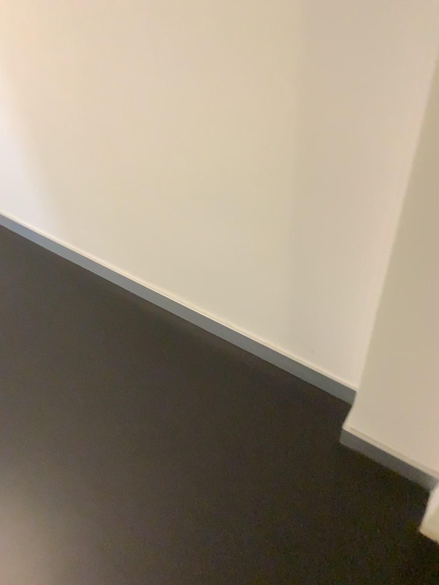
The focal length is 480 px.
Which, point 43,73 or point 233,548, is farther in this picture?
point 43,73

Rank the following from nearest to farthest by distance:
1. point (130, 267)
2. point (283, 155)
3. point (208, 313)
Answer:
point (283, 155)
point (208, 313)
point (130, 267)

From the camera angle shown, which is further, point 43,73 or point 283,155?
point 43,73

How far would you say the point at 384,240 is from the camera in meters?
0.99

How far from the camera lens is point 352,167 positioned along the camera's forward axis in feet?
3.08

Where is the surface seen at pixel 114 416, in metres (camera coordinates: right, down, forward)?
(-0.33, 0.38, 1.49)

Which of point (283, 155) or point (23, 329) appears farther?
point (23, 329)

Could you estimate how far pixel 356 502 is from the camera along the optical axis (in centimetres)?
126

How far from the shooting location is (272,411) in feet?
4.78

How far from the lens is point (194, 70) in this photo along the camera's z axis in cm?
102

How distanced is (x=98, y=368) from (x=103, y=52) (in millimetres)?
956

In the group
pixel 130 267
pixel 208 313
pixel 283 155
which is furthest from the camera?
pixel 130 267

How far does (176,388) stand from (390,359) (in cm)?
73

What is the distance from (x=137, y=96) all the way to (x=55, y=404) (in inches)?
37.9

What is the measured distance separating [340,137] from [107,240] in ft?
3.33

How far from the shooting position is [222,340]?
164cm

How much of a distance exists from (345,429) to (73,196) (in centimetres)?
115

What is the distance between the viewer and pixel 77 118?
1.37 m

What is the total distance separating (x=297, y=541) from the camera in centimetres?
121

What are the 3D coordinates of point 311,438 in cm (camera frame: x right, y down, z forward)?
(26, 42, 139)

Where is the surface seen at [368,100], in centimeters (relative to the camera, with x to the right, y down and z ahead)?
(25, -33, 83)

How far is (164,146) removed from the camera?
1.23 m

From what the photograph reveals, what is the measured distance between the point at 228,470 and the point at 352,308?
567 mm
